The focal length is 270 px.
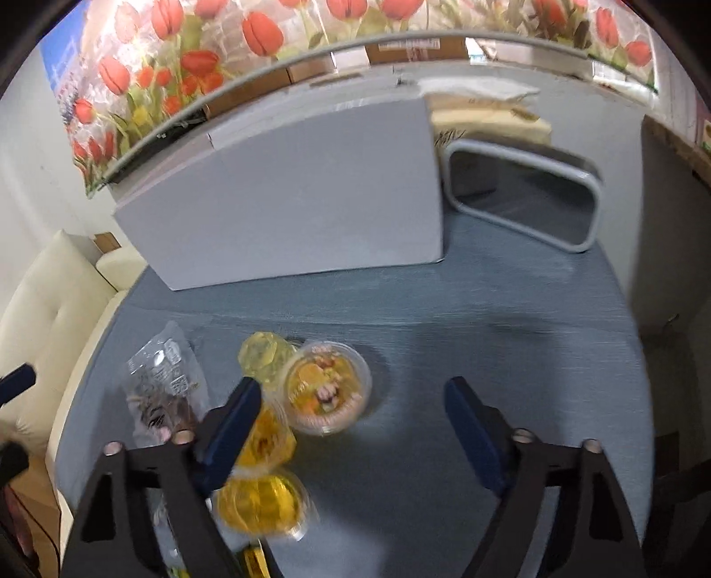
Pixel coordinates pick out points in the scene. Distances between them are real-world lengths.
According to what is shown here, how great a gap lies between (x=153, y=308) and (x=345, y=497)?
28.1cm

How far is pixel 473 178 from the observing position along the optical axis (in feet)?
0.644

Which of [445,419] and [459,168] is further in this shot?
[459,168]

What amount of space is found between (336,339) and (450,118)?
22.3 cm

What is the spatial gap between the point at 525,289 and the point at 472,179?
0.344ft

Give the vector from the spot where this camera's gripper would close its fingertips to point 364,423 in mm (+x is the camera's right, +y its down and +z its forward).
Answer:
(6, 24, 6)

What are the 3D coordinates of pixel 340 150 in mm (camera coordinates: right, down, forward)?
(-6, -86, 132)

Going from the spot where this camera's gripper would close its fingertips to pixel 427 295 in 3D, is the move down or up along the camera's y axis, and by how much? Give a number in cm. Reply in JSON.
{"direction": "up", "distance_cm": 4.5}

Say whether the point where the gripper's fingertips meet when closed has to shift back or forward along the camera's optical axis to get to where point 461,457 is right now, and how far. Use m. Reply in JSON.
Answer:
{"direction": "back", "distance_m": 0.018}

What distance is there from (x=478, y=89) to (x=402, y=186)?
0.519 feet

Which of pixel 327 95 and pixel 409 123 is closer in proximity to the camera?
pixel 409 123

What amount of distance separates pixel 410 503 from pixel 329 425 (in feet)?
0.186

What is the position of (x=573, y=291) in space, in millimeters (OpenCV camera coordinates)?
(156, -11, 145)

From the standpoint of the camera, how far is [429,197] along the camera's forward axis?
0.149m

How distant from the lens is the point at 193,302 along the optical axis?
238 millimetres

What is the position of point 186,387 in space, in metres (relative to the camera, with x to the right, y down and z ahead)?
(-0.125, 0.061, 0.175)

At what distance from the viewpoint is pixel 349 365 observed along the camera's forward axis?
12.6 centimetres

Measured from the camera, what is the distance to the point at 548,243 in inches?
6.89

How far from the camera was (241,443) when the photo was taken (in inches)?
3.32

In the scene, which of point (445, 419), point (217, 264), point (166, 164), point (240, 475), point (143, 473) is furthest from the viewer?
point (166, 164)

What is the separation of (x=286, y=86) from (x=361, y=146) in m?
0.447

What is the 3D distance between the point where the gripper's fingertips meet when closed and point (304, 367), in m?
0.025

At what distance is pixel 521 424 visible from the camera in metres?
0.111

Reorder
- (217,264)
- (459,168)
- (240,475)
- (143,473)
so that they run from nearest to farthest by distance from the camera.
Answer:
1. (143,473)
2. (240,475)
3. (459,168)
4. (217,264)

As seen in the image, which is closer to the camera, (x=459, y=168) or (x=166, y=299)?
(x=459, y=168)

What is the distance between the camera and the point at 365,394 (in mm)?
116

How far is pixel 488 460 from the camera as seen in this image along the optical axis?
0.065 meters
